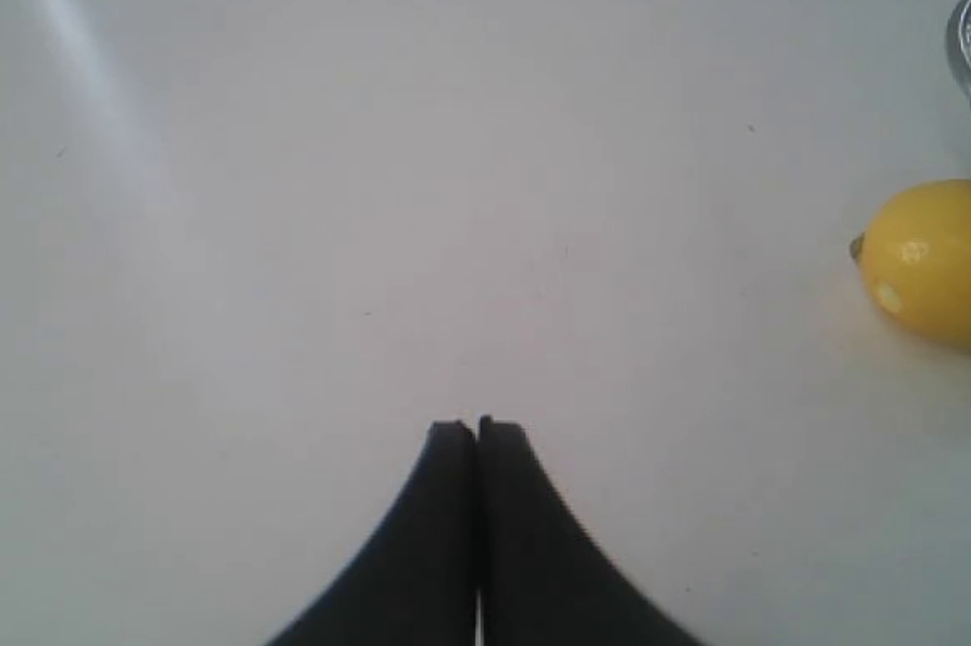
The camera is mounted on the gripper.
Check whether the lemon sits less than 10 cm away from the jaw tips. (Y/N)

N

